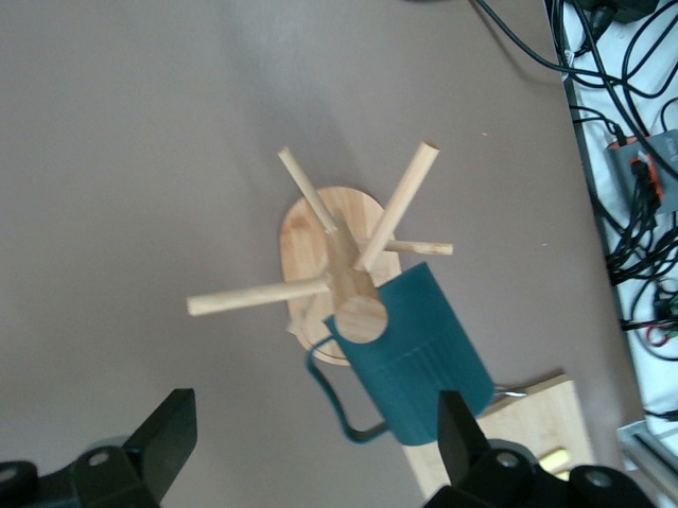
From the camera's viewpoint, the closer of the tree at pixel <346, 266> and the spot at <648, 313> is the tree at pixel <346, 266>.
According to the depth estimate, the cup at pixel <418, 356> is 239 millimeters from the camera.
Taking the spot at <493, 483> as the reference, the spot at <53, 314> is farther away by 378 millimeters.
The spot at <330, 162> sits 451 millimeters from the camera.
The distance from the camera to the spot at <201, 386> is 510 millimeters.
